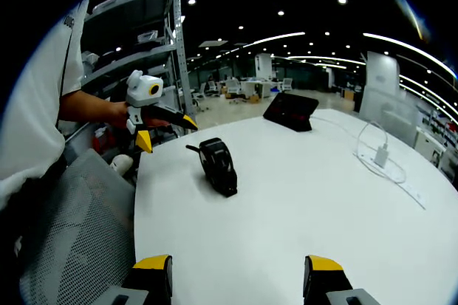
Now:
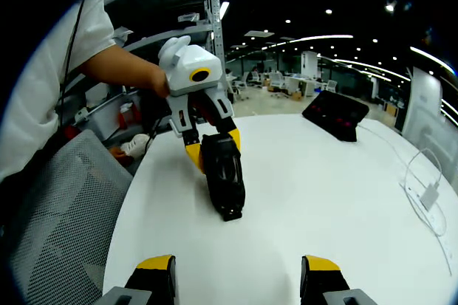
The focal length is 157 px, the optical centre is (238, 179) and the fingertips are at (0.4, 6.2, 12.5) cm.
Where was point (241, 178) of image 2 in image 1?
[232, 166]
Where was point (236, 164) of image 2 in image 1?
[228, 155]
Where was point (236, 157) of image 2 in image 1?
[227, 151]
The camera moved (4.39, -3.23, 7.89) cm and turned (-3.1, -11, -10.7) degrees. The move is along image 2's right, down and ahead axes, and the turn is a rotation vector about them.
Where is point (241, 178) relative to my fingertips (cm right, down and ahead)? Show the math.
Same point in image 1: (232, 166)
Lens distortion: small
With the camera's turn undone = (232, 166) rotated by (3.1, 11, 10.7) degrees = (266, 159)
Parallax in x = 266 - 241 = 25 px
Pixels from centre = 266 - 238 = 28 px
Depth = (focal length * move right - pixels from centre * move ahead) / parallax = (157 * 4.39 - 28 * 7.89) / 25 = (689.23 - 220.92) / 25 = 468.31 / 25 = 18.7 cm
Right of the camera = (x - centre x) * depth / focal length = (241 - 238) * 18.7 / 157 = 0.4 cm
Down from the camera = (y - centre y) * depth / focal length = (178 - 179) * 18.7 / 157 = -0.1 cm
From the fingertips = (right, down, depth) - fingertips = (0.4, -0.1, 18.7) - (0.4, 6.2, 12.5) = (0.0, -6.3, 6.2) cm
Would closing now pinch that exact spot? no
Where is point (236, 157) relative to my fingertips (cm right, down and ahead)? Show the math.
Same point in image 1: (227, 151)
Lens distortion: small
With the camera's turn undone = (227, 151) rotated by (3.1, 11, 10.7) degrees = (263, 143)
Parallax in x = 263 - 236 = 27 px
Pixels from centre = 263 - 238 = 25 px
Depth = (focal length * move right - pixels from centre * move ahead) / parallax = (157 * 4.39 - 25 * 7.89) / 27 = (689.23 - 197.25) / 27 = 491.98 / 27 = 18.2 cm
Right of the camera = (x - centre x) * depth / focal length = (236 - 238) * 18.2 / 157 = -0.2 cm
Down from the camera = (y - centre y) * depth / focal length = (157 - 179) * 18.2 / 157 = -2.6 cm
From the fingertips = (right, down, depth) - fingertips = (-0.2, -2.6, 18.2) - (0.4, 6.2, 12.5) = (-0.6, -8.8, 5.7) cm
Would closing now pinch that exact spot? no
